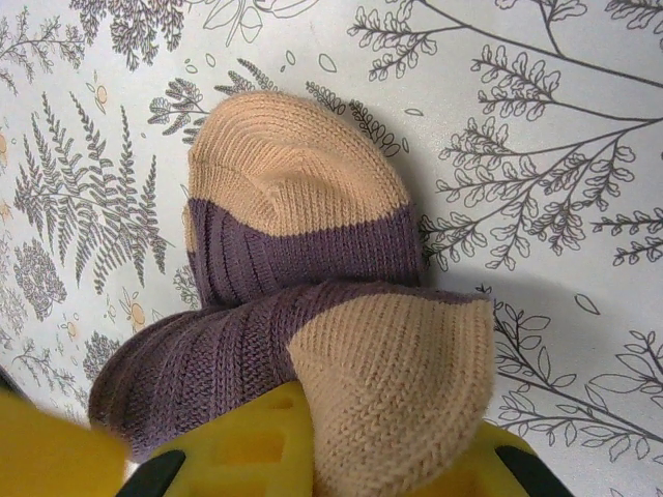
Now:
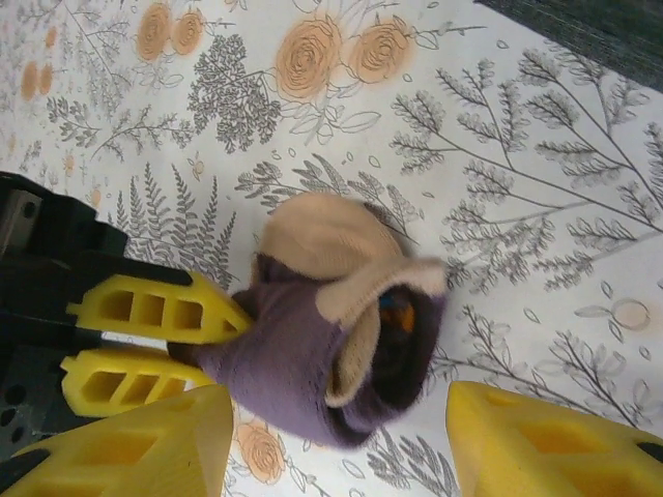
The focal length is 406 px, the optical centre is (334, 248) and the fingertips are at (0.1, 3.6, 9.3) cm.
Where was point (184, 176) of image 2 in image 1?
[88, 108]
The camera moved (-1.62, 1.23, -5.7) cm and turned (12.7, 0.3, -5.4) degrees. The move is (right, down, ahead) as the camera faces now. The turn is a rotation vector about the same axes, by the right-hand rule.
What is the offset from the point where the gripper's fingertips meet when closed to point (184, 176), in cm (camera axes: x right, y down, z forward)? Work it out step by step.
Same point in image 1: (88, 108)
Lens distortion: small
Without the rotation = (88, 108) rotated by (-12.7, -0.3, 5.4) degrees = (108, 182)
Shift in x = 108 − 184 = -76 px
Pixels from centre = 108 − 334 = -226 px
Depth = (focal length × move right − pixels from centre × move ahead) / shift = (406 × (-1.62) − (-226) × (-5.7)) / (-76) = (-657.72 − 1288.2) / (-76) = -1945.92 / (-76) = 25.6 cm
Right of the camera = (x − centre x) × depth / focal length = (184 − 334) × 25.6 / 406 = -9.5 cm
Down from the camera = (y − centre y) × depth / focal length = (176 − 248) × 25.6 / 406 = -4.5 cm
From the fingertips = (right, down, depth) − fingertips = (-9.5, -4.5, 25.6) − (0.1, 3.6, 9.3) = (-9.6, -8.1, 16.3) cm
Between the fingers? no
